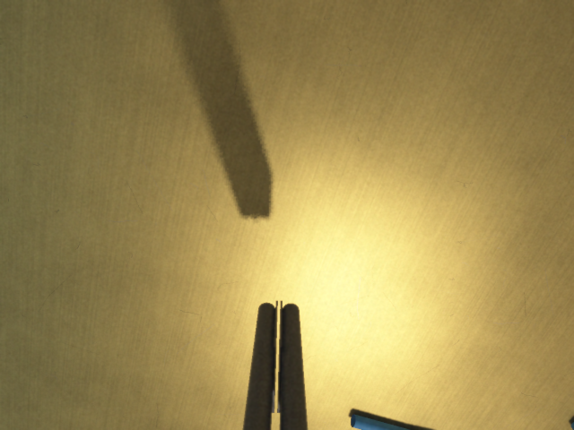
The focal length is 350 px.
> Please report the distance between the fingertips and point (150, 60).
95 mm
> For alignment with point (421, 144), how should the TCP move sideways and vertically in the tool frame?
51 mm right and 51 mm up
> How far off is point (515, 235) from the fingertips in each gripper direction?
92 mm right, 15 mm up and 39 mm forward
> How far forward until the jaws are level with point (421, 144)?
37 mm
